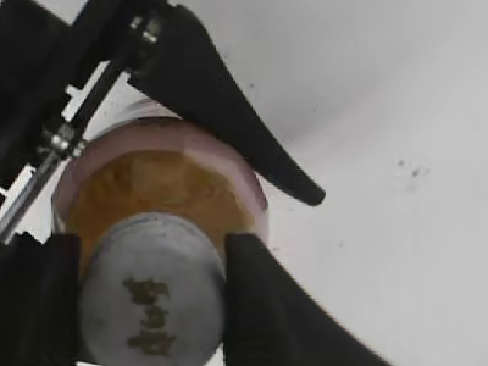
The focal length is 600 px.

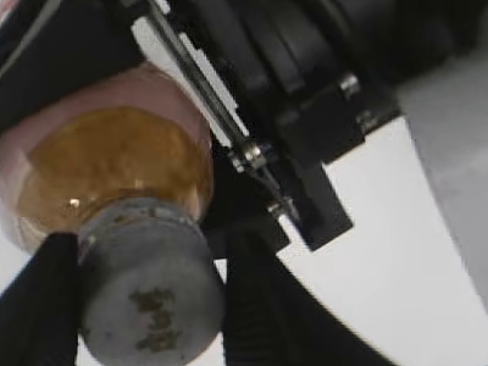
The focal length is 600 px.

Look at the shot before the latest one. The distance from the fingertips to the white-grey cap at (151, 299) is 1.4 cm.
